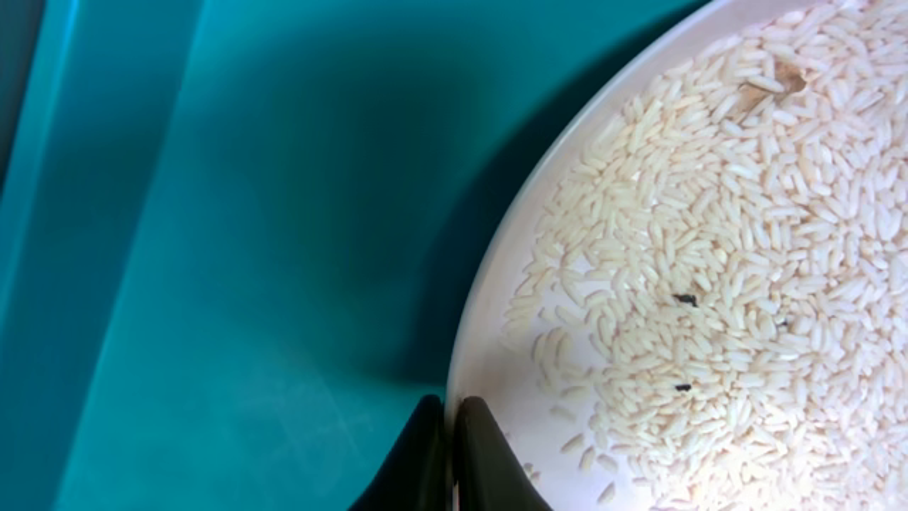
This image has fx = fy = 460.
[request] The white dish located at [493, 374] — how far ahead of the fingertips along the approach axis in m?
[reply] ~0.009 m
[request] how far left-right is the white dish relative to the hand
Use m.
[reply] 0.010 m right
